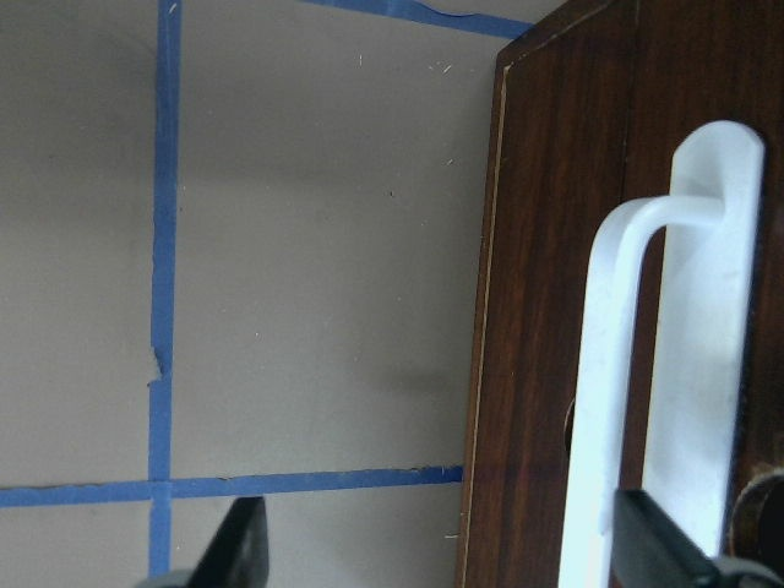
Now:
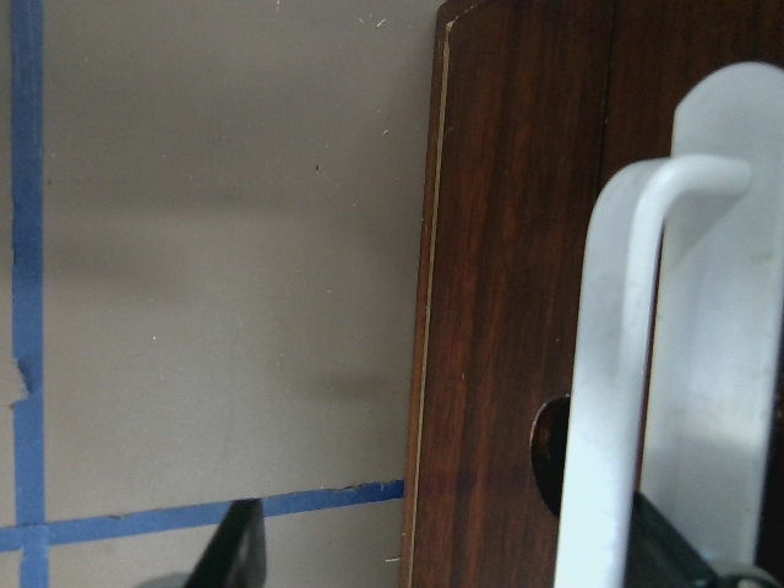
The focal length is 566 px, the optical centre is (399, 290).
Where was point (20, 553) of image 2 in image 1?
[150, 502]
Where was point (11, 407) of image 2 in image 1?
[148, 385]
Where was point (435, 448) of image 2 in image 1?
[489, 437]
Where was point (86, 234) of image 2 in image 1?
[207, 249]
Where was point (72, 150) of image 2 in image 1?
[198, 183]
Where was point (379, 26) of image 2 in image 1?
[445, 71]
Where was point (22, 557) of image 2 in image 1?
[151, 506]
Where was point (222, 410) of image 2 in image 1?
[309, 396]
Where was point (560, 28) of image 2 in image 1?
[593, 79]
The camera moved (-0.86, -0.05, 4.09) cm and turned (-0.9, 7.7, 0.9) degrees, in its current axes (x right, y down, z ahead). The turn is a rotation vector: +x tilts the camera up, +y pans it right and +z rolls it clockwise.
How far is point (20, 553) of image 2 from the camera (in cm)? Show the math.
Match in image 1: (150, 502)
Lens distortion: small
Without the rotation = (150, 502) rotated by (0.9, -7.7, -0.9) degrees = (58, 512)
Disparity in y = 512 - 553 = -41 px
Pixels from centre = 512 - 290 = 222 px
Depth = (focal length · move down - pixels from centre · move ahead) / disparity = (566 · (-0.05) - 222 · 4.09) / (-41) = (-28.3 - 907.98) / (-41) = -936.28 / (-41) = 22.8 cm
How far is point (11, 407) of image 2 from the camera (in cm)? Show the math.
Match in image 1: (148, 385)
Lens distortion: small
Without the rotation = (148, 385) rotated by (0.9, -7.7, -0.9) degrees = (53, 387)
Disparity in x = 53 - 11 = 42 px
Pixels from centre = 53 - 399 = -346 px
Depth = (focal length · move right - pixels from centre · move ahead) / disparity = (566 · (-0.86) - (-346) · 4.09) / 42 = (-486.76 - (-1415.14)) / 42 = 928.38 / 42 = 22.1 cm
